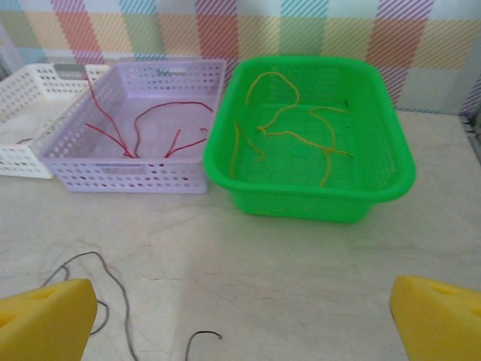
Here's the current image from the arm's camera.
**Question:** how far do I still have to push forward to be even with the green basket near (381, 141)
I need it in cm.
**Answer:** 34.6 cm more.

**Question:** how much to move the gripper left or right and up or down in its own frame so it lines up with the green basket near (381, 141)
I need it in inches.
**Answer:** Shift 8.2 in to the right and 2.5 in down.

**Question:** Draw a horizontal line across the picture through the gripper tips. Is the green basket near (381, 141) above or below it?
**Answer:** In the picture, the green basket near (381, 141) is above the gripper tips.

